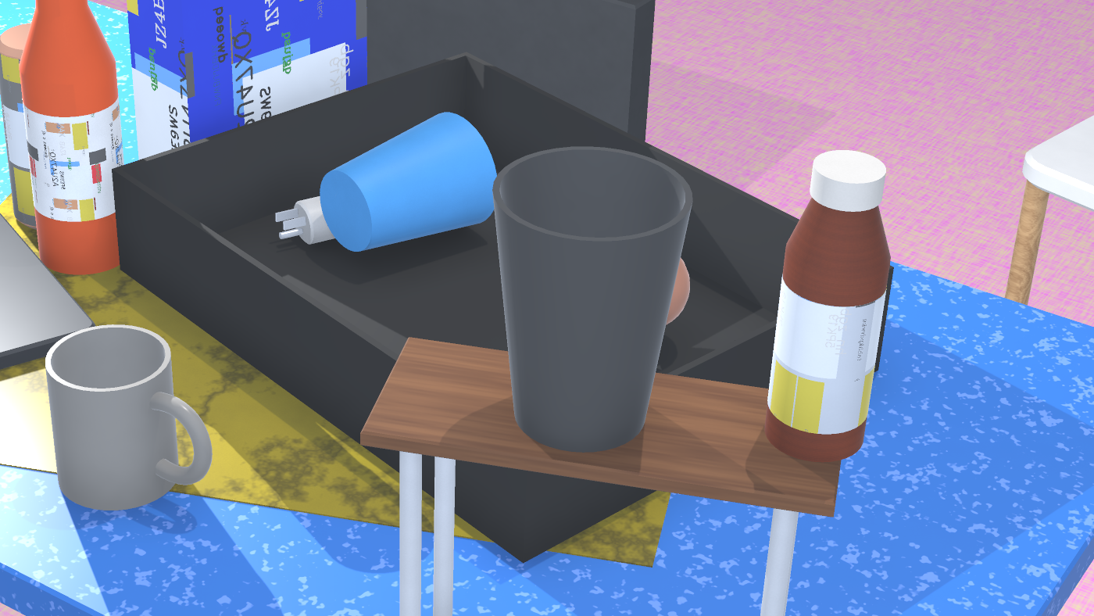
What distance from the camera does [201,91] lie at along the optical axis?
4.314 feet

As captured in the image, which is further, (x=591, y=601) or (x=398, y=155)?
(x=398, y=155)

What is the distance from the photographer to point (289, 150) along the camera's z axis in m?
1.362

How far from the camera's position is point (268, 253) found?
52.32 inches

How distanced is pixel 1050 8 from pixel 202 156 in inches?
112.30

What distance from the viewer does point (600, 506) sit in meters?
1.091

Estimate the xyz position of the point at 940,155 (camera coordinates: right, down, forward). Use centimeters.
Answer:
(65.5, -25.4, 328.7)

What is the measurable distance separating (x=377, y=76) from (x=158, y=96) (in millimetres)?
1617

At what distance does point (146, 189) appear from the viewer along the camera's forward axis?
4.096 feet

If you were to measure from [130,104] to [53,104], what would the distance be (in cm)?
28.8

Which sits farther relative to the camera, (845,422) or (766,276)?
(766,276)

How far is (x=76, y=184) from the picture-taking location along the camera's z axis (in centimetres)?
126.7

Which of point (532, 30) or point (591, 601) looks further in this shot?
point (532, 30)

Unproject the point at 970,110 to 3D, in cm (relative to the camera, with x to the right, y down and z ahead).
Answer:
(73.7, -34.4, 344.0)

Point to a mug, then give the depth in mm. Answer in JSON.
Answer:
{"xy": [119, 424], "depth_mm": 1060}

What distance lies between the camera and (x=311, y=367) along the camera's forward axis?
1163 mm

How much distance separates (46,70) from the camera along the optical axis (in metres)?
1.228

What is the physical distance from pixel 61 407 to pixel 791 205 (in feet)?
7.103
